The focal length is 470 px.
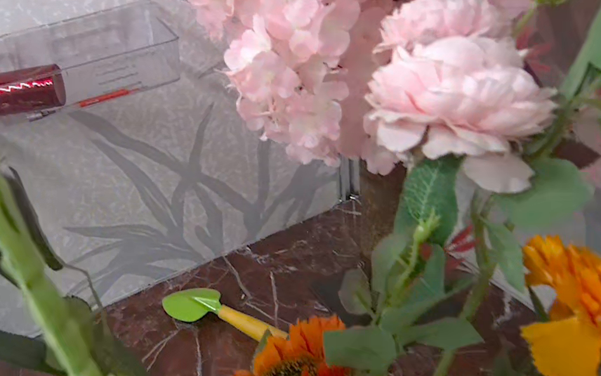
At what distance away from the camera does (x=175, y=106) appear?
710 millimetres

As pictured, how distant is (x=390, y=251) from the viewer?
0.812 ft

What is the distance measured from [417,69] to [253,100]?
159 millimetres

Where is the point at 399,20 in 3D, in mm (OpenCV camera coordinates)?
(51, -87, 283)

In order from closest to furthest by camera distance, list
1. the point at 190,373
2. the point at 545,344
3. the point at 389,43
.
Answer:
1. the point at 545,344
2. the point at 389,43
3. the point at 190,373

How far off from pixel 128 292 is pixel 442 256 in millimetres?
684

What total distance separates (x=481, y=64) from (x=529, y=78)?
1.7 centimetres

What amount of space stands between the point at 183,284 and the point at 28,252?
26.93 inches

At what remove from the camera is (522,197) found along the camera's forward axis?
23.5 centimetres

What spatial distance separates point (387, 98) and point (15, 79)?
461 mm

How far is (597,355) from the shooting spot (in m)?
0.228

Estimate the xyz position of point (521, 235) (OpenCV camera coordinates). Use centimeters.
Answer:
(9.1, 1.8, 24.1)

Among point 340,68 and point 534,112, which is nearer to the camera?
point 534,112

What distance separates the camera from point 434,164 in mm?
248

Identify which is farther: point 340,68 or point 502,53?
point 340,68

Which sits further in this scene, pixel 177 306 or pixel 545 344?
pixel 177 306

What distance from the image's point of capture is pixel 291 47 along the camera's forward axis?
34.9 cm

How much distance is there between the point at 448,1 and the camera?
27.8 cm

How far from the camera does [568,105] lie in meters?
0.225

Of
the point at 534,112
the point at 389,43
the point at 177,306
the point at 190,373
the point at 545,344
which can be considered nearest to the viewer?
the point at 534,112

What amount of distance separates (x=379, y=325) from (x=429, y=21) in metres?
0.148

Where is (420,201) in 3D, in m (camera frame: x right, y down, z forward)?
(0.053, 0.005, 0.250)

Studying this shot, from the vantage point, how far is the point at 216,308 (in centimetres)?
65.7
